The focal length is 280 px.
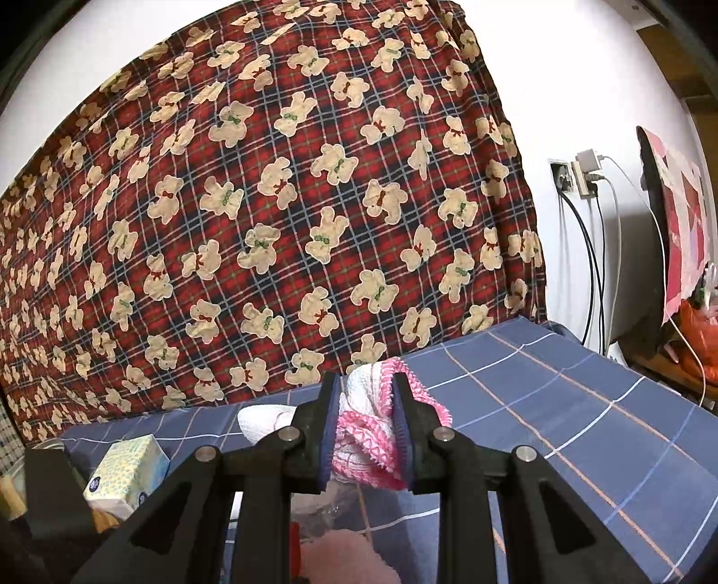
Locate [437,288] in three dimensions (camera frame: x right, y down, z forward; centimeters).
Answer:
(12.5, -3.6, 45.0)

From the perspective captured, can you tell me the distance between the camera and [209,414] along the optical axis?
15.69 inches

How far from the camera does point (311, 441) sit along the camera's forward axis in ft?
0.248

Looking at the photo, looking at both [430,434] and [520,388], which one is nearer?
[430,434]

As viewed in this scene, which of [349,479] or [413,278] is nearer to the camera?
[349,479]

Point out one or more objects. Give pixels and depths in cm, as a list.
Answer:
- bear-print plaid cloth [269,202]: 37.3 cm

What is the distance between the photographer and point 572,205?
0.425 m

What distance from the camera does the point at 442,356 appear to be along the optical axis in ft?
1.404

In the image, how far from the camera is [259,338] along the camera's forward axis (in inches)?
16.78

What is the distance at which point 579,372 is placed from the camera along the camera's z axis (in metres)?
0.262

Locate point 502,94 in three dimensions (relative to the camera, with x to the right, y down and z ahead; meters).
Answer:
(0.302, -0.464, 0.400)

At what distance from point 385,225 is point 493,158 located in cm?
23.5

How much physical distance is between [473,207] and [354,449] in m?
0.441

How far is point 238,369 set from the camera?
432mm

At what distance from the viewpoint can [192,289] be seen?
0.376 metres

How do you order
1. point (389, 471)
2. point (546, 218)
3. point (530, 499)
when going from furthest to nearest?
point (546, 218)
point (389, 471)
point (530, 499)

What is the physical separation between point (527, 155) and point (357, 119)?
361mm

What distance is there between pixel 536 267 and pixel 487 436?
0.349m
